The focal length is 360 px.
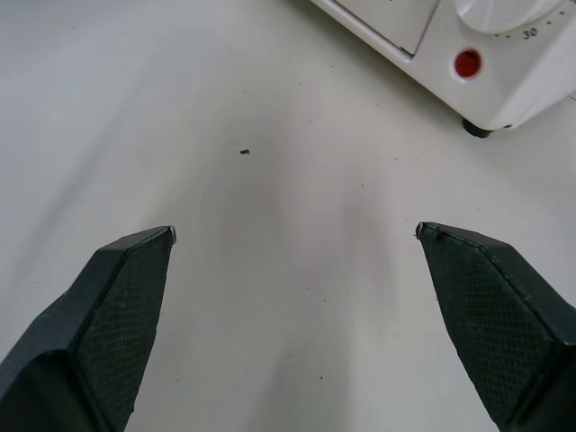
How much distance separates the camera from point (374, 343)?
0.430 ft

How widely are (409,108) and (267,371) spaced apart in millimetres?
163

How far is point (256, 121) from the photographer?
18.9cm

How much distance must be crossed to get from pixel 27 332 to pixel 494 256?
0.087 metres

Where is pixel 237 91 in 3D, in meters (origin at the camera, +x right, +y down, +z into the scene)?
(-0.026, -0.071, 0.201)

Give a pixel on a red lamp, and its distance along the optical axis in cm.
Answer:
[467,62], 16.3 cm

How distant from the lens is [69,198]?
154mm

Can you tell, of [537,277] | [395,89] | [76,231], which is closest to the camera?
[537,277]

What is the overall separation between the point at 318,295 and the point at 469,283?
70 millimetres

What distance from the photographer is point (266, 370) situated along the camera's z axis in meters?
0.126

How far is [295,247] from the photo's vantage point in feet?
0.495

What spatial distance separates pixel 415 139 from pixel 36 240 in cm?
18.8

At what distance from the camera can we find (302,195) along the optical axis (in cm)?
16.6

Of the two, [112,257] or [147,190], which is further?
[147,190]

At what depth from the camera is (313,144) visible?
0.607 feet

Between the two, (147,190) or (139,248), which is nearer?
(139,248)

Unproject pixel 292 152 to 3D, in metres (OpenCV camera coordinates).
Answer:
(0.004, -0.032, 0.180)

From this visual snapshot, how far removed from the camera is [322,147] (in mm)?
184
